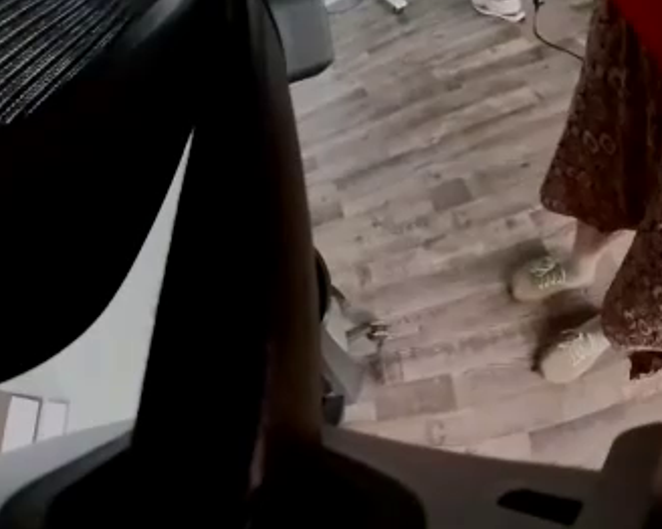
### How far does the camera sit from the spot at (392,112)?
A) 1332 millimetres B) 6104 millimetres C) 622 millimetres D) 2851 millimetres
A

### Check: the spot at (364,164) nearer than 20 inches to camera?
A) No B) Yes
A

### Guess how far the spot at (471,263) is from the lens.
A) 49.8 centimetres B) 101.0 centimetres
B

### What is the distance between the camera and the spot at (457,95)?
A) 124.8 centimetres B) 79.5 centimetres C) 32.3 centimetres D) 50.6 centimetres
A

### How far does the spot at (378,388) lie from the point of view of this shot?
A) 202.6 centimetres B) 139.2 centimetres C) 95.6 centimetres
C

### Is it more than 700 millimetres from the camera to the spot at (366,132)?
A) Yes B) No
A

